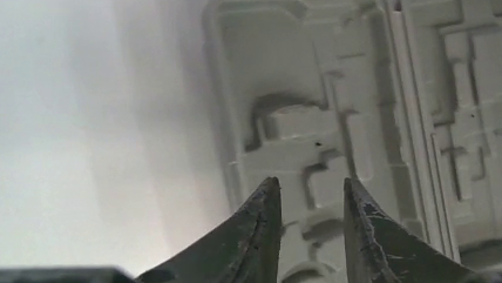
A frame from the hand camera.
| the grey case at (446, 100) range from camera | 30 cm |
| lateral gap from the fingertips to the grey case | right 9 cm |
